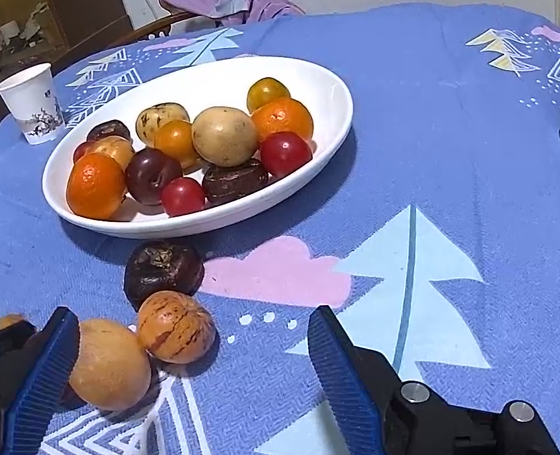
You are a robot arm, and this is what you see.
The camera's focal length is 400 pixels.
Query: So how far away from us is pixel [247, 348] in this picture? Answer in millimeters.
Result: 193 millimeters
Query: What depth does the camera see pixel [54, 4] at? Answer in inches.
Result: 37.6 inches
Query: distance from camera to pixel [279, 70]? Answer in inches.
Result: 14.4 inches
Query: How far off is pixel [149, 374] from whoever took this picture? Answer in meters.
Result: 0.169 meters
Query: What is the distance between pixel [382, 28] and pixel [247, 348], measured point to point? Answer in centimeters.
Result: 47.8 centimeters
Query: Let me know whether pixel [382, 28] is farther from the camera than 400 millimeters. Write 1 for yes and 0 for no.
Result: 1
